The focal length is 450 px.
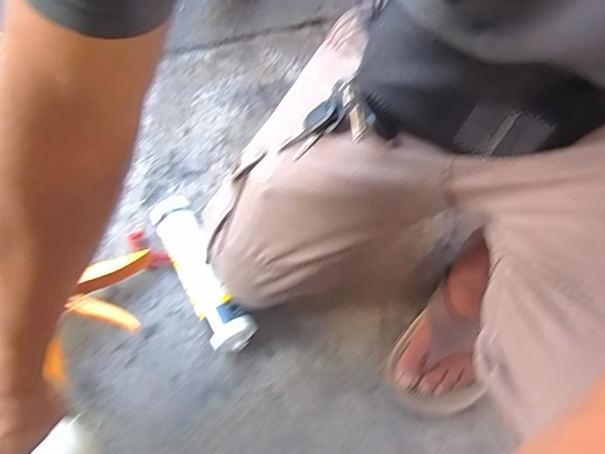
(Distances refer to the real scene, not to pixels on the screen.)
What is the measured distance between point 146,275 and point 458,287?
41.0 centimetres

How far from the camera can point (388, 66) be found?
0.364 m

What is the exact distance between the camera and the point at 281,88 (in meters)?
0.828

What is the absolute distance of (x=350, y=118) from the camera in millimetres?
412

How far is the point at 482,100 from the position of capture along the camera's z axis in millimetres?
338

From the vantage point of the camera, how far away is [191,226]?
625 millimetres

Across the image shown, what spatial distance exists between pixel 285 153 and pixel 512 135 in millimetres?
204

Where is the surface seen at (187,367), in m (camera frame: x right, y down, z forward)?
(-0.142, 0.174, 0.560)

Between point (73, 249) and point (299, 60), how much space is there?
0.669 m

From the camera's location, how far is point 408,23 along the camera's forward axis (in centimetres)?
33.8

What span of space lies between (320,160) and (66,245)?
0.725 feet

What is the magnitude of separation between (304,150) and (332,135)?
0.031 metres

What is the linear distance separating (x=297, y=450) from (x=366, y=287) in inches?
8.70

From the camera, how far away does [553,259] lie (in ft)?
0.828

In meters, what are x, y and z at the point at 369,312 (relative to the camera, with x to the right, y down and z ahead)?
(0.089, 0.114, 0.603)

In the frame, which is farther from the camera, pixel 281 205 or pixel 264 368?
pixel 264 368

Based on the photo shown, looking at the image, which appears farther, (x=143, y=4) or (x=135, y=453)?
(x=135, y=453)

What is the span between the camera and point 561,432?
0.133 meters

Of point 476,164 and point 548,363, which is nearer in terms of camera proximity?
point 548,363

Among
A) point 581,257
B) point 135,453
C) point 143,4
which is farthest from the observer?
point 135,453

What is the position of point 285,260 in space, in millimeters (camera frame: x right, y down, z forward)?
(-18, 35, 477)

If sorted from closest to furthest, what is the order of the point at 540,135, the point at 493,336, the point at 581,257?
the point at 581,257 < the point at 493,336 < the point at 540,135

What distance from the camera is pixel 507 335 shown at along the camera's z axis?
9.89 inches
